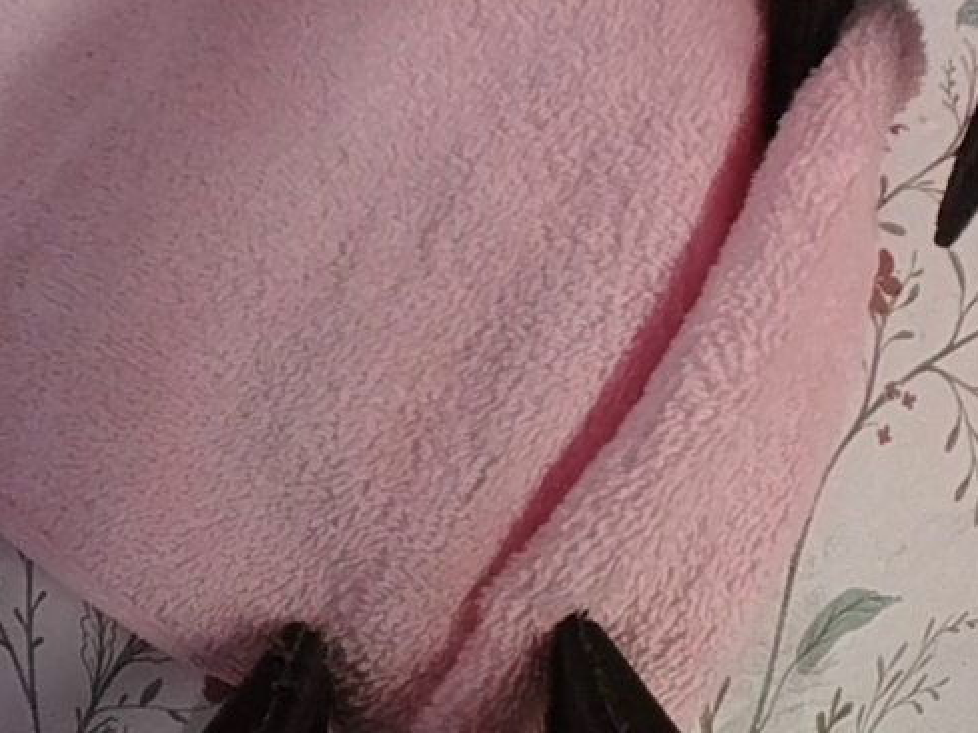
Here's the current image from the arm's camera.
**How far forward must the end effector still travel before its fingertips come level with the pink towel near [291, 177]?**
About 5cm.

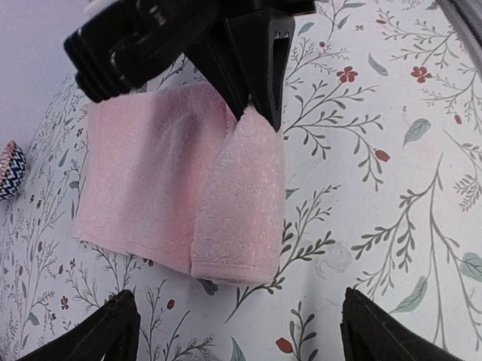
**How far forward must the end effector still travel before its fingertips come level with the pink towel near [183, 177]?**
About 11cm.

